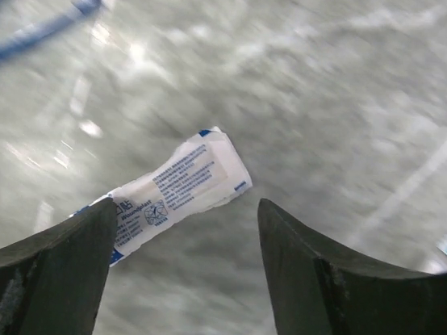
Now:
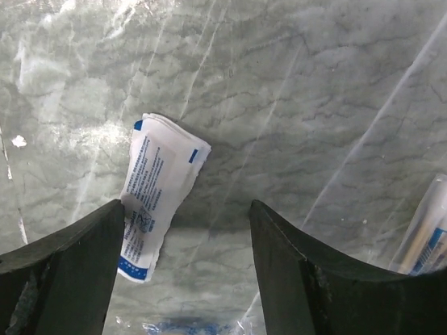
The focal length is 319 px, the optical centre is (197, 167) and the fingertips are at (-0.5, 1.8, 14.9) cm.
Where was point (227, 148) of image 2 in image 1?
[279, 192]
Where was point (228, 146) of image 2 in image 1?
[280, 190]
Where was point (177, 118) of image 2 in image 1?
[245, 152]
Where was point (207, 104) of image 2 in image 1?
[277, 150]
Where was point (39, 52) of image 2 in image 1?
[155, 57]
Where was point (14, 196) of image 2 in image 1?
[53, 182]
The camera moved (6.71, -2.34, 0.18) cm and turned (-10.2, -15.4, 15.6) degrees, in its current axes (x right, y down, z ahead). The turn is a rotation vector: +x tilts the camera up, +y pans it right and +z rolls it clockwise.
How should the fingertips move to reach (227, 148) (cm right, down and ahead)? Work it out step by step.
Same point in image 1: (279, 192)
Lens distortion: small
Corrected for the turn = (279, 192) rotated by (10.2, 15.4, -15.6) degrees = (376, 96)
Parallax in x = 376 - 227 = 149 px
Pixels from centre = 376 - 197 = 179 px
Depth = (focal length * move right - pixels from centre * move ahead) / parallax = (319 * 6.71 - 179 * 0.18) / 149 = (2140.49 - 32.22) / 149 = 2108.27 / 149 = 14.1 cm
Right of the camera = (x - centre x) * depth / focal length = (227 - 197) * 14.1 / 319 = 1.3 cm
Down from the camera = (y - centre y) * depth / focal length = (148 - 167) * 14.1 / 319 = -0.8 cm
From the fingertips = (right, down, depth) - fingertips = (1.3, -0.8, 14.1) - (-0.5, 1.8, 14.9) = (1.8, -2.6, -0.8) cm
Between the fingers? no
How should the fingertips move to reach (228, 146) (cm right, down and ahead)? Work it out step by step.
Same point in image 1: (280, 190)
Lens distortion: small
Corrected for the turn = (280, 190) rotated by (10.2, 15.4, -15.6) degrees = (377, 94)
Parallax in x = 377 - 228 = 149 px
Pixels from centre = 377 - 197 = 180 px
Depth = (focal length * move right - pixels from centre * move ahead) / parallax = (319 * 6.71 - 180 * 0.18) / 149 = (2140.49 - 32.4) / 149 = 2108.09 / 149 = 14.1 cm
Right of the camera = (x - centre x) * depth / focal length = (228 - 197) * 14.1 / 319 = 1.4 cm
Down from the camera = (y - centre y) * depth / focal length = (146 - 167) * 14.1 / 319 = -0.9 cm
From the fingertips = (right, down, depth) - fingertips = (1.4, -0.9, 14.1) - (-0.5, 1.8, 14.9) = (1.9, -2.7, -0.8) cm
Between the fingers? no
